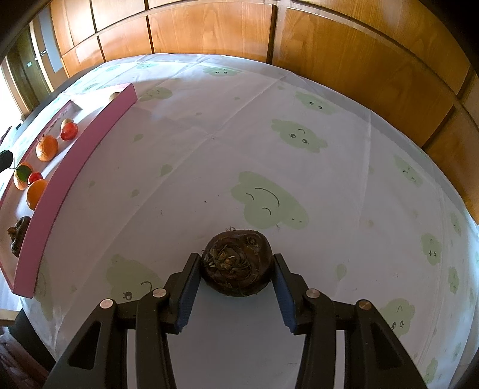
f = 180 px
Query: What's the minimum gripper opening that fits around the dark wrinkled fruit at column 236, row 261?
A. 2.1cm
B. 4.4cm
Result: B.
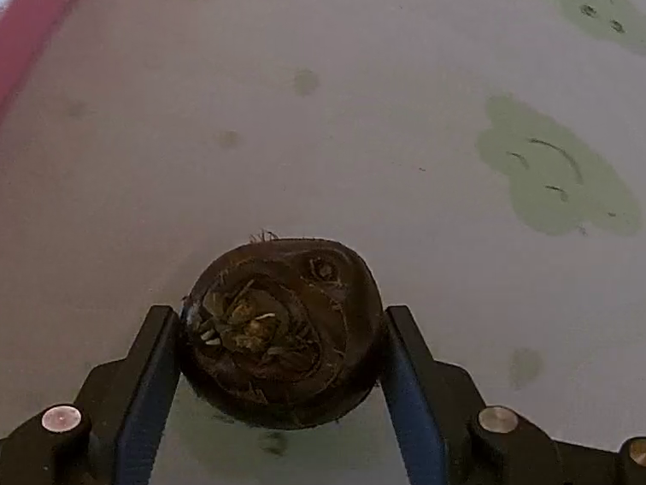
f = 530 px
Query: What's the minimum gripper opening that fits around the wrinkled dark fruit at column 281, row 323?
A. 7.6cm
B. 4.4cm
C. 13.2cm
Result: B.
